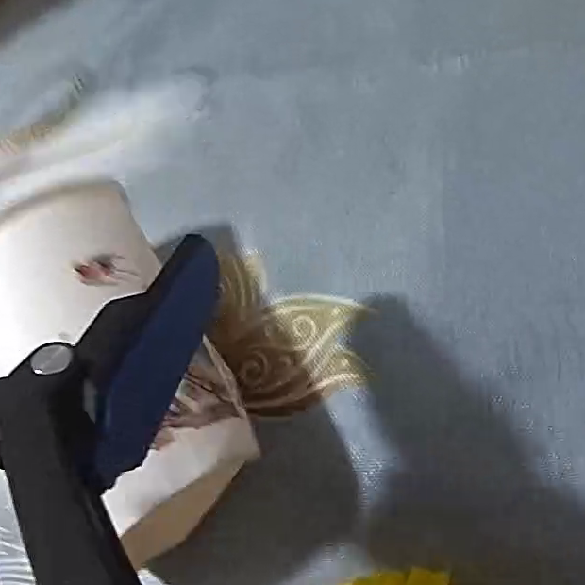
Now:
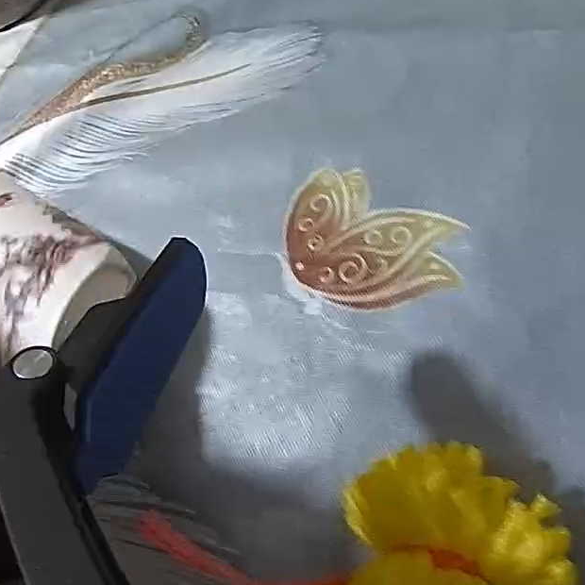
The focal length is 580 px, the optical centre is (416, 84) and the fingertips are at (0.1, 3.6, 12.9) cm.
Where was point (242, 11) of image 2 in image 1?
[128, 62]
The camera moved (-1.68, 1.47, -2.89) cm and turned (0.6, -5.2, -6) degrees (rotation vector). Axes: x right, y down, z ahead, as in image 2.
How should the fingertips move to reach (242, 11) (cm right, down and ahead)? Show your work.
Same point in image 1: (128, 62)
Lens distortion: too large to triangulate
Estimated depth ≈ 24.9 cm
Right of the camera ≈ -7.7 cm
Down from the camera ≈ -3.3 cm
From the fingertips = (right, down, depth) − fingertips = (-7.7, -3.3, 24.9) − (0.1, 3.6, 12.9) = (-7.8, -6.9, 12.0) cm
Is that point where the fingertips would close? no
